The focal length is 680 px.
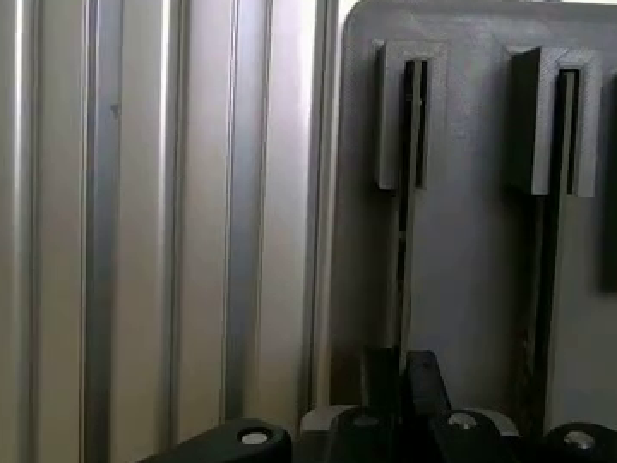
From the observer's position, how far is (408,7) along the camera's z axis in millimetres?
173

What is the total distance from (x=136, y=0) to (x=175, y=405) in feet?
0.373

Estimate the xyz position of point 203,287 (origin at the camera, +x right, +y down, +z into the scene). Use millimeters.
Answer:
(-29, 15, 193)

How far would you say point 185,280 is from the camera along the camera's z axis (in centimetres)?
19.3

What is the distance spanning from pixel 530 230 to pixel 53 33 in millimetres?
141

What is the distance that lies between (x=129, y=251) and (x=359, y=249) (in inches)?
2.52

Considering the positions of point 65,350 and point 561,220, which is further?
point 65,350

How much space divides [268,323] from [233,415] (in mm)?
29

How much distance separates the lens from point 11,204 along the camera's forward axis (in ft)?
0.627

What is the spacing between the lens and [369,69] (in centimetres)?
17.7

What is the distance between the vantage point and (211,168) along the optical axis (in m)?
0.188

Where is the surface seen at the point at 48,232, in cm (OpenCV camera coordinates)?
(-7.2, 0.0, 19.2)

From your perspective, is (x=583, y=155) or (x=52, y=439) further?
(x=52, y=439)

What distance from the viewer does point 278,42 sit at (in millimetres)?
182

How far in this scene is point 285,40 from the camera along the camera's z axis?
182 mm

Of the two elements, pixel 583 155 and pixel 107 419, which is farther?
pixel 107 419

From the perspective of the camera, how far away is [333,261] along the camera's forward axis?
0.188m

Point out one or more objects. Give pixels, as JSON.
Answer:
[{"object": "ram", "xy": [400, 256]}]
